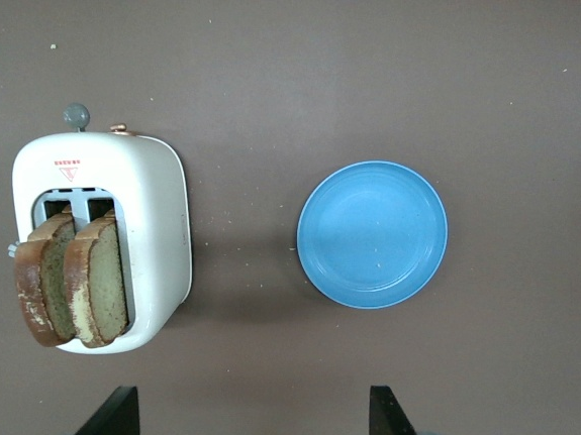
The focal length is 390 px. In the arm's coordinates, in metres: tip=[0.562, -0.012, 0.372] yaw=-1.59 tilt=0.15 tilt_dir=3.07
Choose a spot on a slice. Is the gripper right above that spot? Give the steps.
Slice: at (96, 297)
Going straight down, the gripper lands at: (274, 225)
Offset right in the image: about -0.146 m
Offset up in the image: about -0.017 m
Image right, in the arm's axes = (cos(yaw), sin(yaw)) = (cos(-1.59), sin(-1.59)) = (-0.019, -1.000)
Image up, in the arm's axes = (-sin(yaw), cos(yaw)) = (1.000, -0.019)
Move = offset right * image right + offset up * image up = -0.146 * (-0.019, -1.000) + (-0.017) * (1.000, -0.019) = (-0.014, 0.146) m
Target = tip + move = (0.562, -0.012) + (-0.014, 0.146) = (0.548, 0.134) m
Length of the move = sqrt((-0.014)^2 + 0.146^2) = 0.147 m
Lined up (within 0.02 m)? 0.147 >= 0.02, so no
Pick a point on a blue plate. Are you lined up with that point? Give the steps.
Blue plate: at (372, 231)
Going straight down, the gripper lands at: (274, 225)
Offset right in the image: about 0.133 m
Offset up in the image: about -0.008 m
Image right, in the arm's axes = (cos(yaw), sin(yaw)) = (cos(-1.59), sin(-1.59)) = (-0.019, -1.000)
Image up, in the arm's axes = (-sin(yaw), cos(yaw)) = (1.000, -0.019)
Move = offset right * image right + offset up * image up = 0.133 * (-0.019, -1.000) + (-0.008) * (1.000, -0.019) = (-0.011, -0.133) m
Target = tip + move = (0.562, -0.012) + (-0.011, -0.133) = (0.551, -0.145) m
Length of the move = sqrt((-0.011)^2 + (-0.133)^2) = 0.133 m
Lined up (within 0.02 m)? 0.133 >= 0.02, so no
